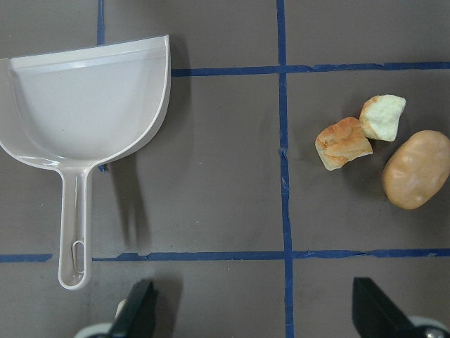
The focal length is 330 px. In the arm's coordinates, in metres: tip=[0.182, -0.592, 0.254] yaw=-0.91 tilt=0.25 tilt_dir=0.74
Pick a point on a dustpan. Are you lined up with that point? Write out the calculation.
Dustpan: pixel (80, 109)
Going straight down, the gripper lands at: (242, 244)
Gap right in the image ~ -0.206 m
Gap up in the image ~ 0.178 m
Image right, in the arm's axes = (cos(yaw), sin(yaw)) = (cos(-0.91), sin(-0.91)) = (0.614, -0.790)
Image up, in the arm's axes = (-sin(yaw), cos(yaw)) = (0.790, 0.614)
Move = gap right * image right + gap up * image up = -0.206 * (0.614, -0.790) + 0.178 * (0.790, 0.614) = (0.014, 0.272) m
Target = tip + move = (0.182, -0.592) + (0.014, 0.272) = (0.196, -0.320) m
Length of the move = sqrt(0.014**2 + 0.272**2) = 0.272 m
Lined up (within 0.02 m)? 0.272 >= 0.02, so no
